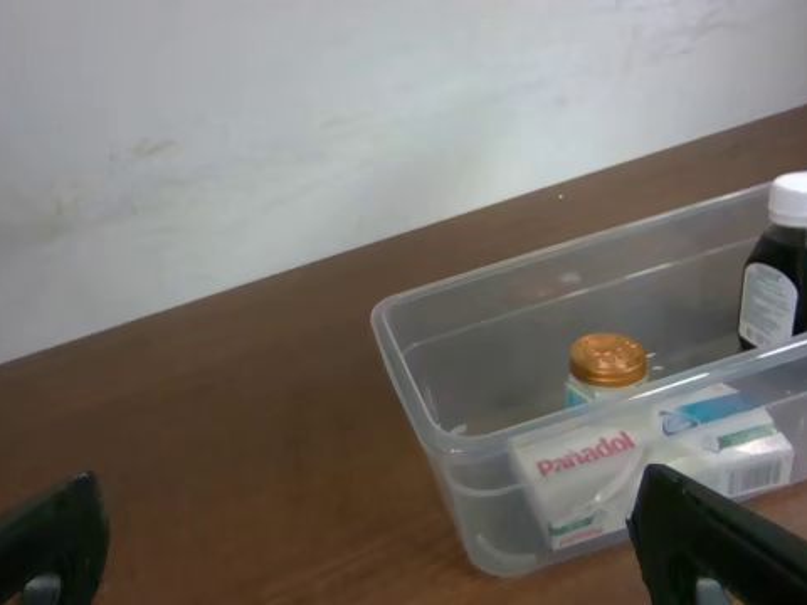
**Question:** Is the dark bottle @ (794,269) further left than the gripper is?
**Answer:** Nope

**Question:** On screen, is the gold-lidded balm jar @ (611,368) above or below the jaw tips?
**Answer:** In the frame, the gold-lidded balm jar @ (611,368) is above the jaw tips.

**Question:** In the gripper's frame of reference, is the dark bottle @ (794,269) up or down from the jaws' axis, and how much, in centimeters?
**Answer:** It's 4.0 centimeters down in the gripper's frame.

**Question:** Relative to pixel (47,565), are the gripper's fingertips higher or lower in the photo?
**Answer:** In the photo, the gripper's fingertips appear higher than pixel (47,565).

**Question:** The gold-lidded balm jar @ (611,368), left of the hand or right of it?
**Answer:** For the gold-lidded balm jar @ (611,368), it's right.

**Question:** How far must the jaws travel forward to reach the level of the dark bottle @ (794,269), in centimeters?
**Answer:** Roughly 20.0 centimeters ahead of the tips.

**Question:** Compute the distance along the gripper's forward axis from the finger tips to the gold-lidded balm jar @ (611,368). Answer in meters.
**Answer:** About 0.174 meters, forward only.

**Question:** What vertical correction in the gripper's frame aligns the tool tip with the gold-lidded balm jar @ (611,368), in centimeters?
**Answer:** Move the gripper 8.6 centimeters down.

